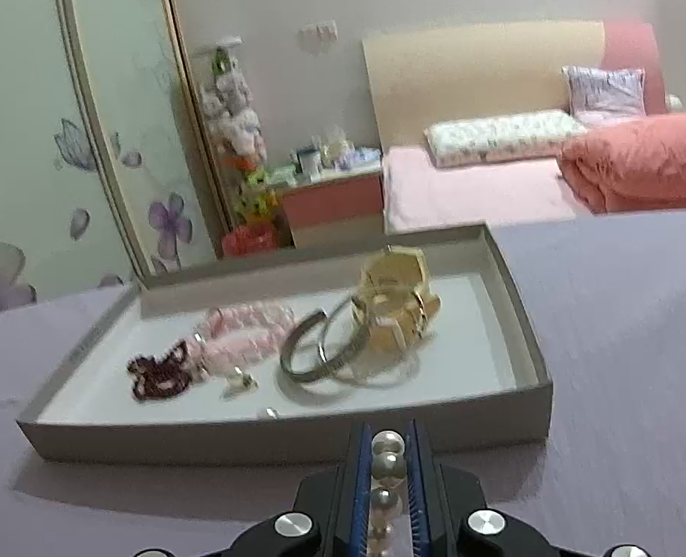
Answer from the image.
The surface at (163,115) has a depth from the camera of 191 centimetres.
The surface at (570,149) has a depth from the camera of 132 centimetres.
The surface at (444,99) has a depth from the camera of 203 centimetres.
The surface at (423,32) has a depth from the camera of 193 centimetres.
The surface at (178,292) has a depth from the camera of 42 centimetres.
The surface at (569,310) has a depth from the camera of 29 centimetres.
